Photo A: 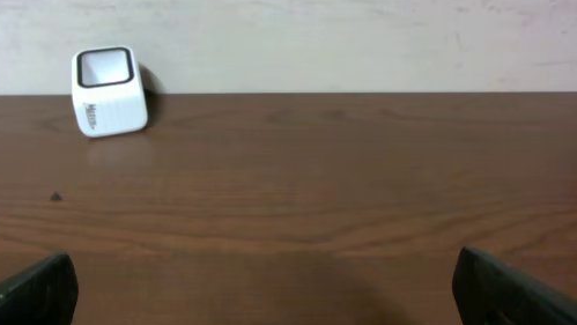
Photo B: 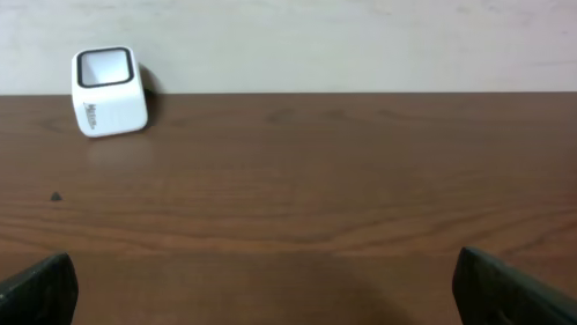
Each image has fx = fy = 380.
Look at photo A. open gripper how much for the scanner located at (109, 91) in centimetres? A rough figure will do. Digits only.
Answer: 9
